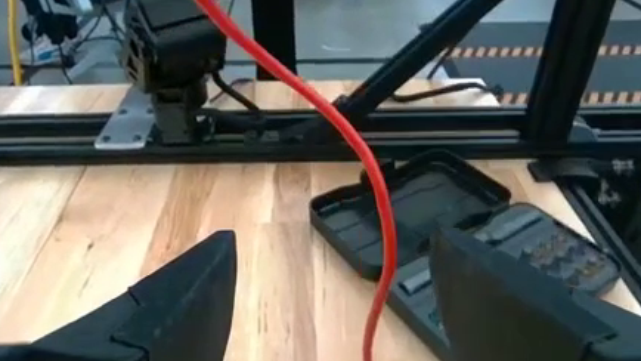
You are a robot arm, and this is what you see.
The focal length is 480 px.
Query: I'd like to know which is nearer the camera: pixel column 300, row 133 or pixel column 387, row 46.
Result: Pixel column 300, row 133
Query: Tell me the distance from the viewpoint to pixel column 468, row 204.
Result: Approximately 42.4 centimetres
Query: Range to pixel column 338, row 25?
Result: Approximately 285.4 centimetres
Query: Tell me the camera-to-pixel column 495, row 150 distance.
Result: Approximately 48.3 centimetres
